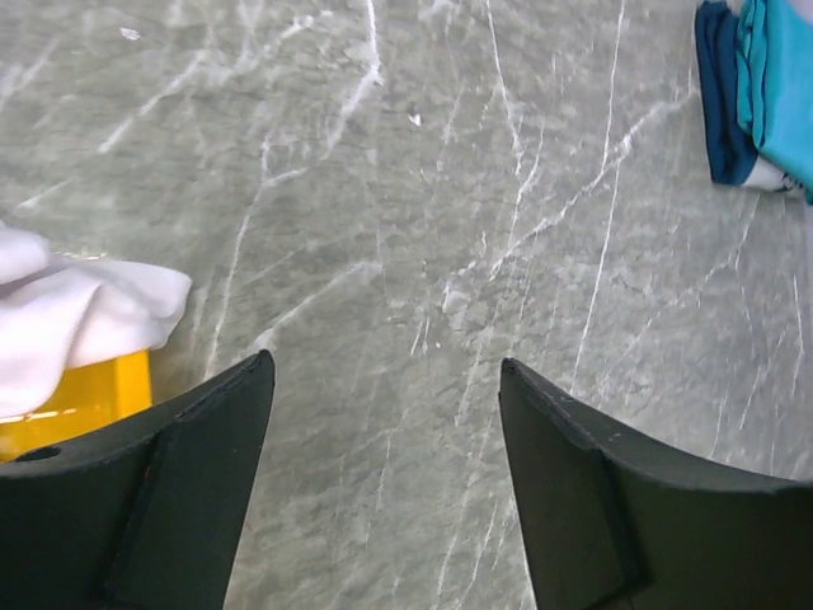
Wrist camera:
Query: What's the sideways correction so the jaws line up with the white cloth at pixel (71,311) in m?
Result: Left: 0.116m.
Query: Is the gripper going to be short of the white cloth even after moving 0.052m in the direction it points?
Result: Nope.
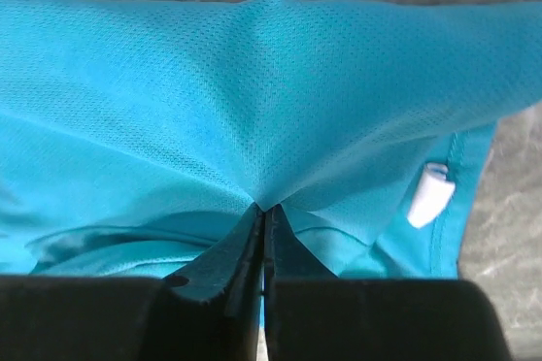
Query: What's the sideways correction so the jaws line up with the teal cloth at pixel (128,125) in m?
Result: Left: 0.052m.
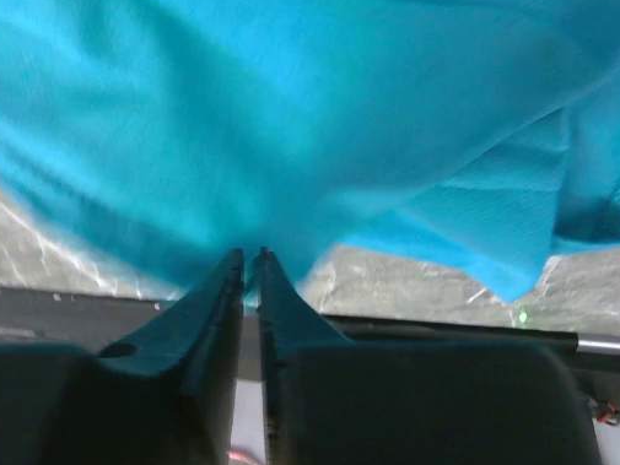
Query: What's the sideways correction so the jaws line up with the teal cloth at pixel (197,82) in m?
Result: Left: 0.015m.
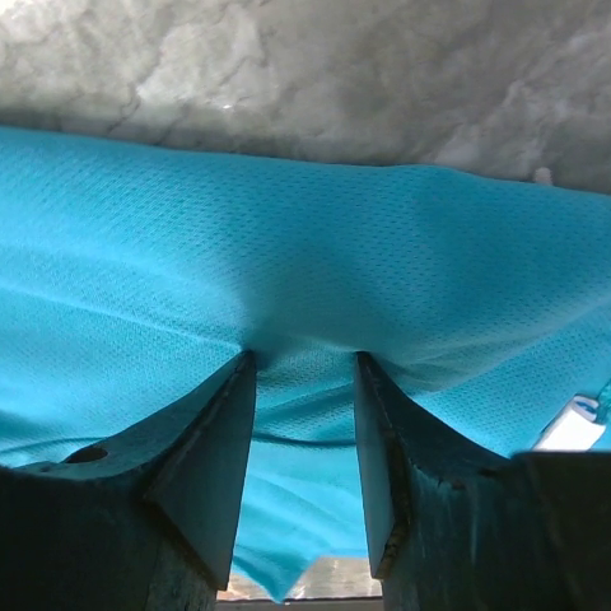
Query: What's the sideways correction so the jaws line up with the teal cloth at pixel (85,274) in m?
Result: Left: 0.054m.
